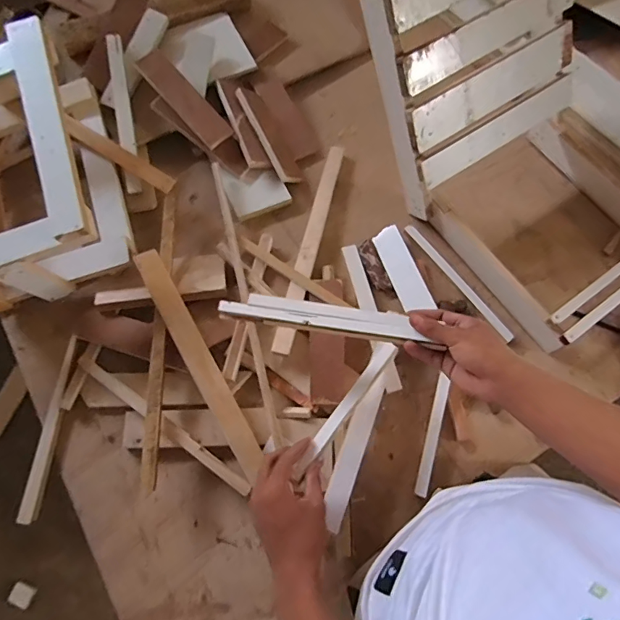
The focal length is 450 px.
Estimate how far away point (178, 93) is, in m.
0.783
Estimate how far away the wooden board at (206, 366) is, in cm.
65.7
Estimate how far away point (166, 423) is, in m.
0.637
